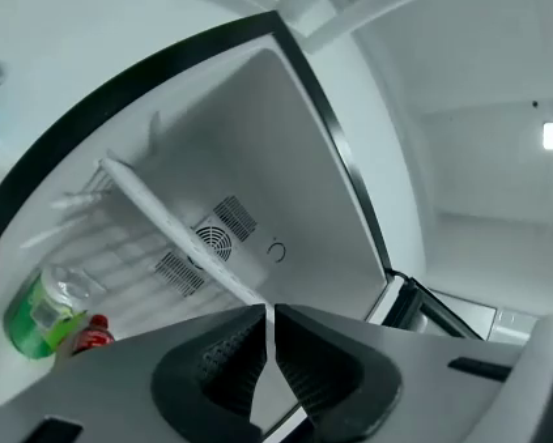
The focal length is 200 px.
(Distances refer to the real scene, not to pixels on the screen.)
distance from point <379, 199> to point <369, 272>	1.551 m
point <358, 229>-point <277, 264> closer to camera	point <358, 229>
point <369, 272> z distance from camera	0.319 m
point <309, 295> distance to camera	0.374 m
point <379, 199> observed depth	1.640 m
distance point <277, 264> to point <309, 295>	0.103 m
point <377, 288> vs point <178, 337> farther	point <377, 288>
